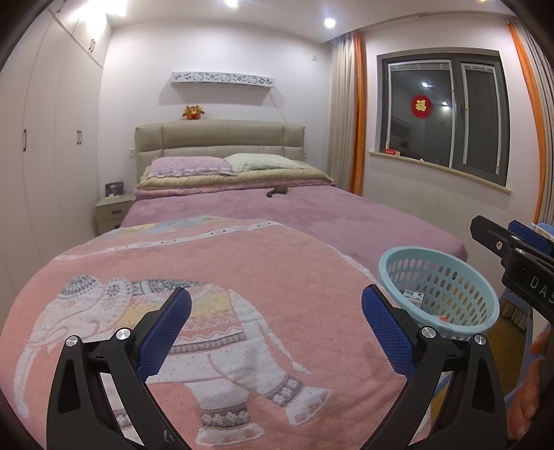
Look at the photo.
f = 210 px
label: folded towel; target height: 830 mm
Operator: camera to the spot at column 405, row 319 distance pls
Measure in cm.
Robot: 7.0 centimeters.
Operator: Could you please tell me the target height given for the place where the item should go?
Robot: The target height given is 830 mm.
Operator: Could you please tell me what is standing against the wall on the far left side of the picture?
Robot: It is a tall white built-in wardrobe with dark handles.
Operator: How far do you reckon the spot at column 360, row 180 is from the pink elephant blanket at pixel column 214, row 277? Measure in cm.
Robot: 237.9 centimeters.
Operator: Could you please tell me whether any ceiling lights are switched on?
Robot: Yes, they are on.
Operator: What's the range from the camera to the pink elephant blanket at pixel column 214, row 277? Measure in cm.
Robot: 26.2 centimeters.
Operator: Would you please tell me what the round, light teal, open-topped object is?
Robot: A plastic basin or tub.
